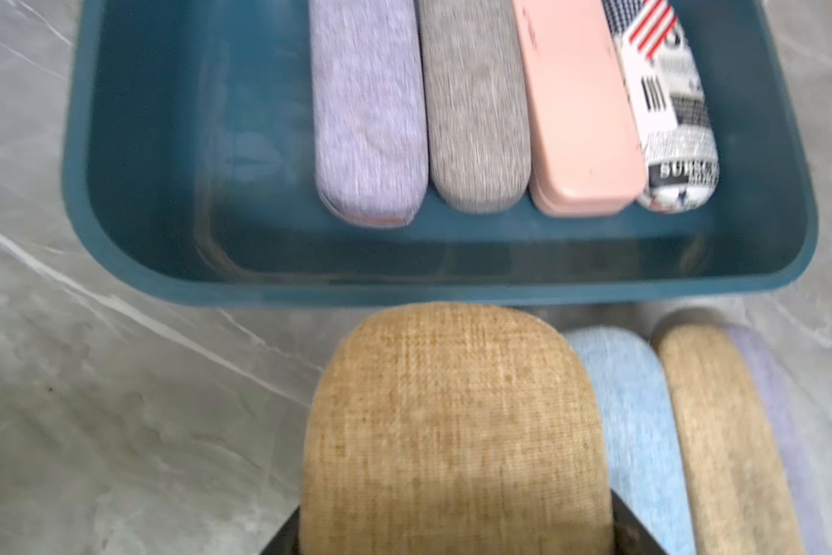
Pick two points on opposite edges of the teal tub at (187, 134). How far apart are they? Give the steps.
True size ≈ 35.2 cm
Opposite edges: (66, 118), (796, 118)
Apparent size = 796 − 66 = 730 px
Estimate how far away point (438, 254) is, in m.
0.24
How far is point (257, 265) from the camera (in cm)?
21.5
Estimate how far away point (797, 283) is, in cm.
30.3
